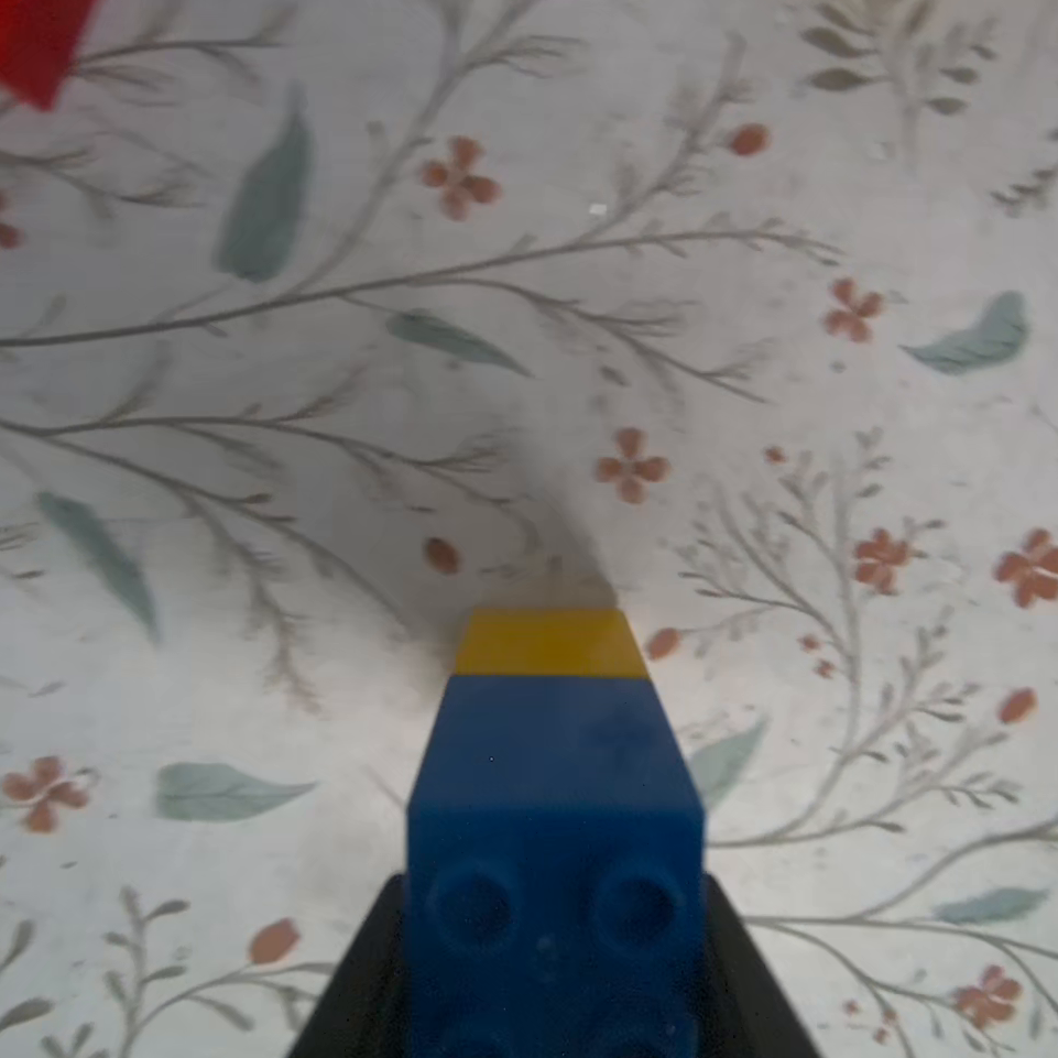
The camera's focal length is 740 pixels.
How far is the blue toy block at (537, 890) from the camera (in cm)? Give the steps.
Real span ≈ 3.1 cm
Edge pixels: (407, 889), (703, 893)
Apparent span = √((703 − 407)² + (893 − 889)²) = 296 px
Depth = focal length × real span / apparent span = 740 × 3.1 / 296 = 7.8 cm
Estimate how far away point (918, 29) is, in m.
0.148
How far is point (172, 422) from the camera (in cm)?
14.3
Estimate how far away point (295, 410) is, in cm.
14.5
